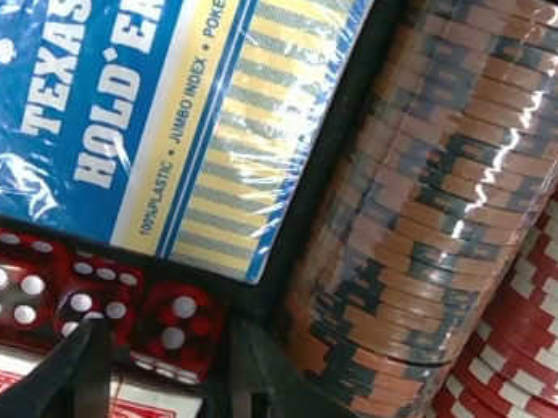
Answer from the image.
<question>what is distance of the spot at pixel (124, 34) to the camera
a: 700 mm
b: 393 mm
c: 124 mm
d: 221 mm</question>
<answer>c</answer>
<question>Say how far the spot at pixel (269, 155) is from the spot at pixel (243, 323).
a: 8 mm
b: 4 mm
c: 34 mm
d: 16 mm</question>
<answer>c</answer>
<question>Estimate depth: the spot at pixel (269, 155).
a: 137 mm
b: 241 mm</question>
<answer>a</answer>
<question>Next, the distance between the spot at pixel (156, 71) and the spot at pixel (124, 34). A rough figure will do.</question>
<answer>9 mm</answer>
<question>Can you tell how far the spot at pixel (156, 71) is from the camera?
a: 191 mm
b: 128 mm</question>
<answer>b</answer>
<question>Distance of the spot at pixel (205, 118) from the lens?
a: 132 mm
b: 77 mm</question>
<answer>a</answer>
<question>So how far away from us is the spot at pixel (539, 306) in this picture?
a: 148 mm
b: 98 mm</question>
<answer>a</answer>
